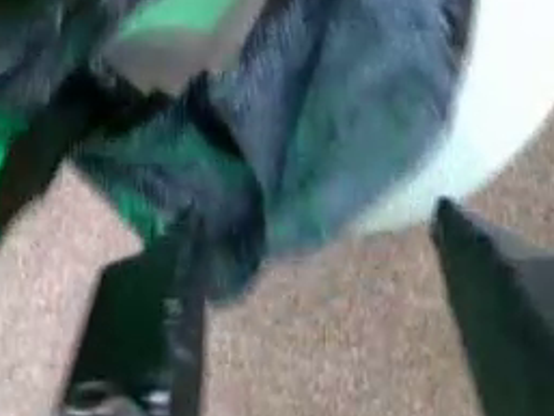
* **nearer the camera, point <399, 350> or point <46, 401>:** Point <399, 350>.
* **depth at point <294, 311>:** 419 millimetres.
* **depth at point <395, 259>:** 414 millimetres.
